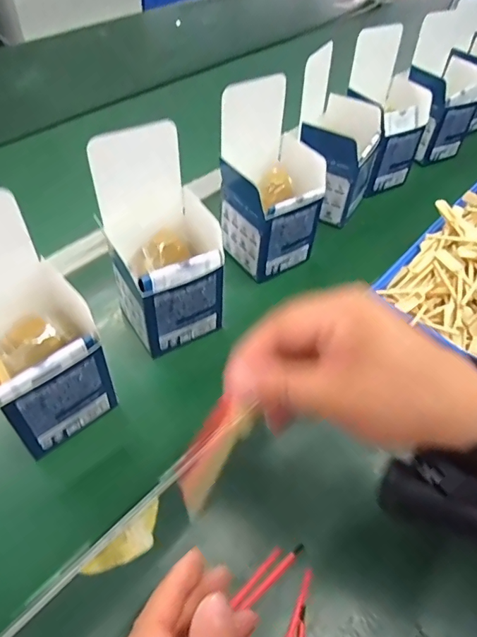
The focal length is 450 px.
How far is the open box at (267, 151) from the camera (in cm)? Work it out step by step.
Edges: (272, 74), (272, 277)
Actual size ≈ 21.8 cm
Size in pixels = 277 - 74 = 203 px
Depth = focal length * actual size / size in pixels = 450 * 21.8 / 203 = 48.3 cm
